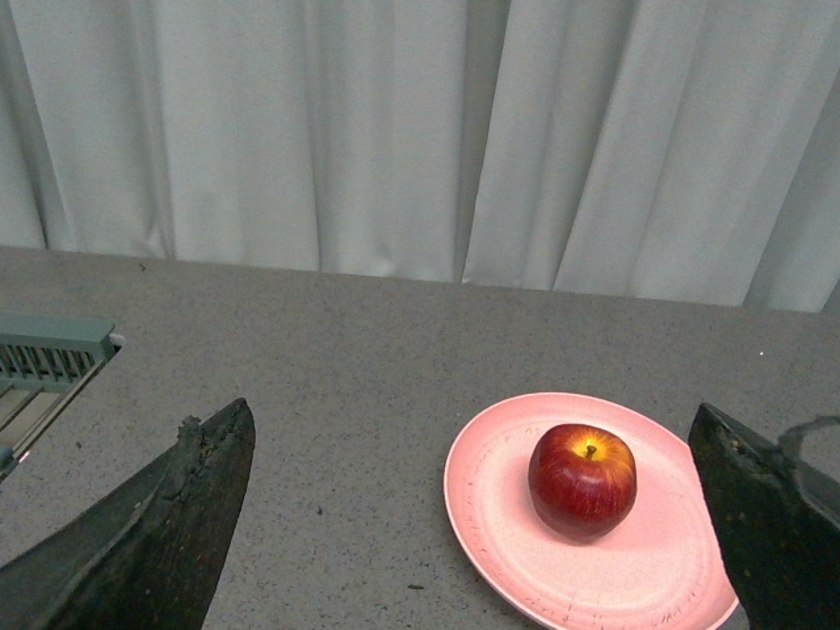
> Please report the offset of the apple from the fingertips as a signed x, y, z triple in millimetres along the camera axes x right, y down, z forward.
(102, 88, 256)
